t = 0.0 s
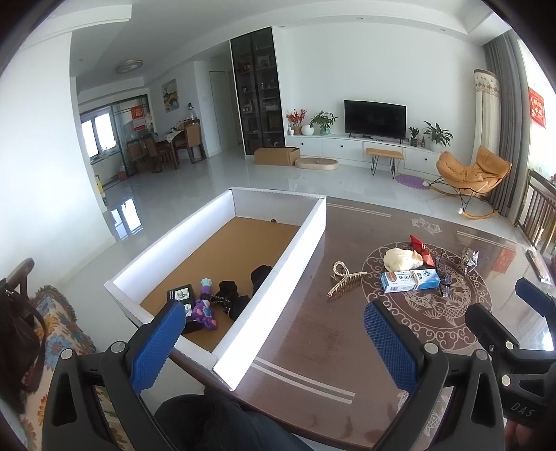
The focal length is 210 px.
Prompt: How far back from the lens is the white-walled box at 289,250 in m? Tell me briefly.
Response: 0.38 m or so.

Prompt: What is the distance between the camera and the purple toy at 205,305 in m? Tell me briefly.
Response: About 0.37 m from the camera.

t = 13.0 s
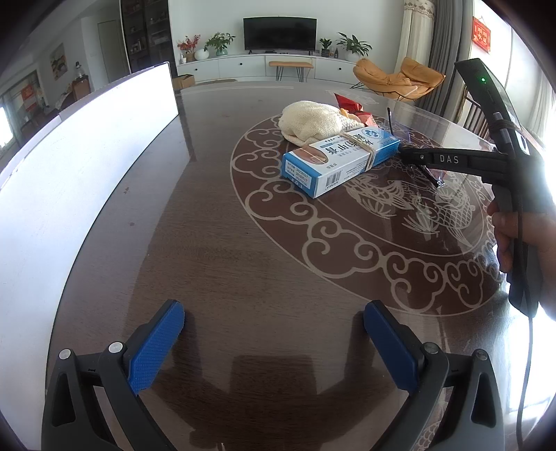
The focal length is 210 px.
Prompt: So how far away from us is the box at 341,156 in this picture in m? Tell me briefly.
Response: Approximately 0.16 m.

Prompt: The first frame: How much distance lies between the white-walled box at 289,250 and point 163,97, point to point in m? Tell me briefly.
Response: My estimate is 5.45 m.

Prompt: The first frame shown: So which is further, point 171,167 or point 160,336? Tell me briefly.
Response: Point 171,167 sits farther back.

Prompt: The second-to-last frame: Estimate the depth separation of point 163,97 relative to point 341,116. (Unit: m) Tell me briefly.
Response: Roughly 1.19 m.

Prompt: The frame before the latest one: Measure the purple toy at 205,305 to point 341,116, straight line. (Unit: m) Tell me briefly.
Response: About 3.07 m, straight-line.

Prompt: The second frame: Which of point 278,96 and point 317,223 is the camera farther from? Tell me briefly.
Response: Point 278,96 is deeper.

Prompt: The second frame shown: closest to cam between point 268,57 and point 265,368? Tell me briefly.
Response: That's point 265,368.

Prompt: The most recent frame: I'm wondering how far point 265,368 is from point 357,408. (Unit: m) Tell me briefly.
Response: They're about 0.05 m apart.

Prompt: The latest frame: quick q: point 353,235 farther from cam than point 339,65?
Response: Nope

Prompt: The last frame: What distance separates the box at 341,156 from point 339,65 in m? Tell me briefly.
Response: Straight line: 2.69 m.

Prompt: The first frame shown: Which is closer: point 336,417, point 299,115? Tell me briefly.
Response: Point 336,417 is nearer the lens.

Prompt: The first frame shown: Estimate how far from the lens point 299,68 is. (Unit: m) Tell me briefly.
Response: That's 2.36 m.

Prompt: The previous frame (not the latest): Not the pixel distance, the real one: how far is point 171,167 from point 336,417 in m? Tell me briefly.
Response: Approximately 4.75 m.

